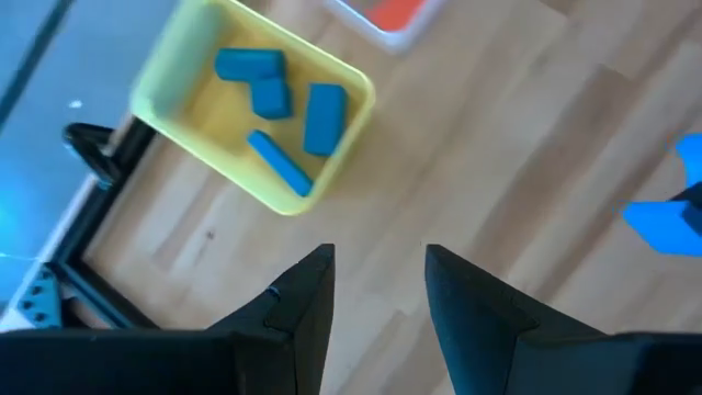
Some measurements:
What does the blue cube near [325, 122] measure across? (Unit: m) About 0.033 metres, judging by the image.
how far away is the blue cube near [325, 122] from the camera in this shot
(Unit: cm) It's about 30.4 centimetres away.
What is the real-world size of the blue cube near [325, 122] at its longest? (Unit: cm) I'd guess 6.1 centimetres.
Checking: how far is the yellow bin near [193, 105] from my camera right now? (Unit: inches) Its depth is about 14.1 inches.
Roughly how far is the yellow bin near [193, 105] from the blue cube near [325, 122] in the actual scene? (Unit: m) Around 0.150 metres, point to point.
